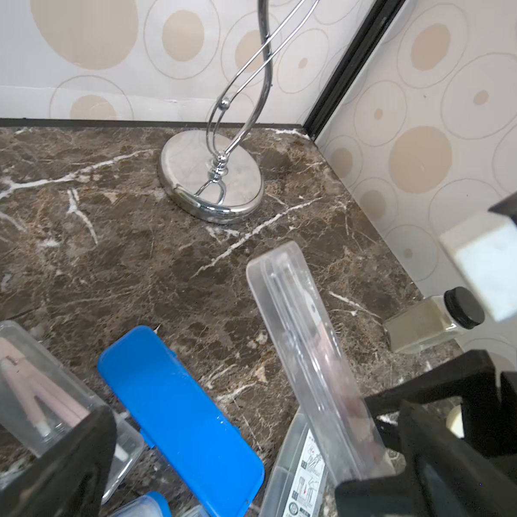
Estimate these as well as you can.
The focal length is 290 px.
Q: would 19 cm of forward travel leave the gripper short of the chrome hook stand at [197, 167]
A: yes
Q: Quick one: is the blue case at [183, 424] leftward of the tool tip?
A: yes
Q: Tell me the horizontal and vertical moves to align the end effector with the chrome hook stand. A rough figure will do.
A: left by 7 cm and up by 2 cm
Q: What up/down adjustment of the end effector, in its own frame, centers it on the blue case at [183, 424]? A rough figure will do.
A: down by 12 cm
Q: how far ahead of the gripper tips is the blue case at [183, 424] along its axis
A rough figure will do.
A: 9 cm
